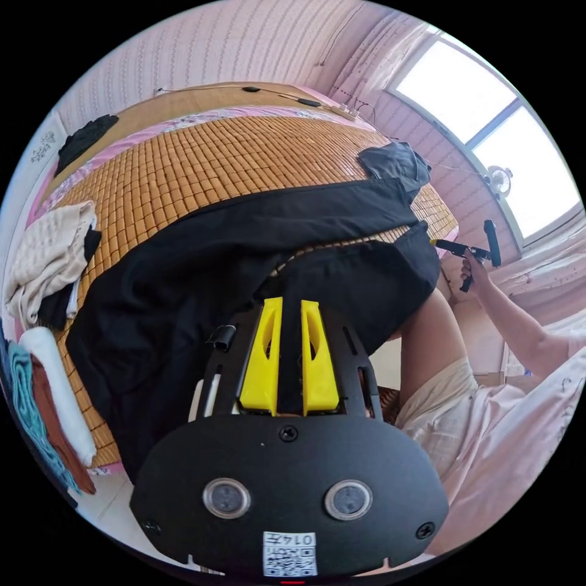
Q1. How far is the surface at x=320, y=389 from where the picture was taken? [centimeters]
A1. 6.6 centimeters.

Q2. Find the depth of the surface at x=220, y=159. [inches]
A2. 13.1 inches.

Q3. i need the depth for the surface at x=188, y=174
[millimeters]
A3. 293 millimeters.

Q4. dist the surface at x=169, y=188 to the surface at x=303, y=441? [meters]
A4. 0.466 meters.

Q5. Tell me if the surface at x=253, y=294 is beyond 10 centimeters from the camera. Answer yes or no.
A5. Yes.

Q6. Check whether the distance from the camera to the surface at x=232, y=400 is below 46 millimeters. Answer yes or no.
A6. No.

